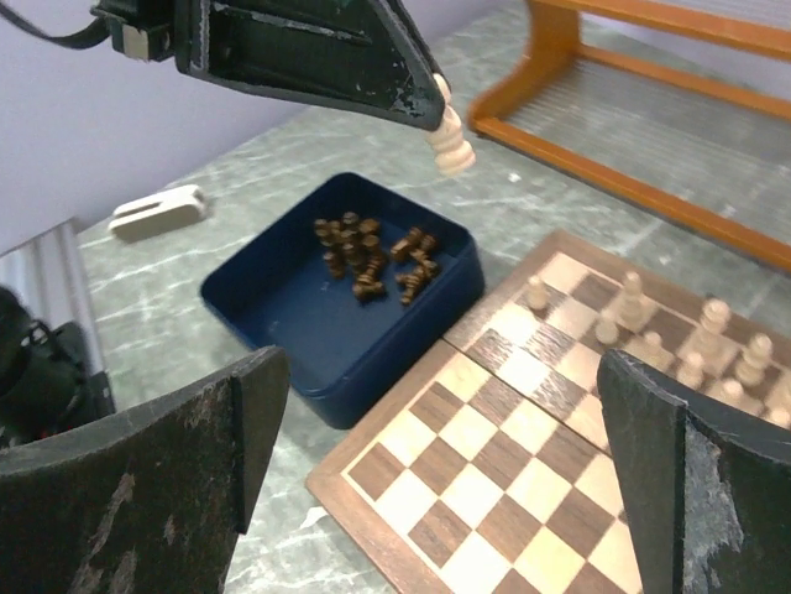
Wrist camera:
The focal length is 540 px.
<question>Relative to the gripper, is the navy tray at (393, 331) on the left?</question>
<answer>Yes.</answer>
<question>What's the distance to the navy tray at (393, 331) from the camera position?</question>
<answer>39.7 cm.</answer>
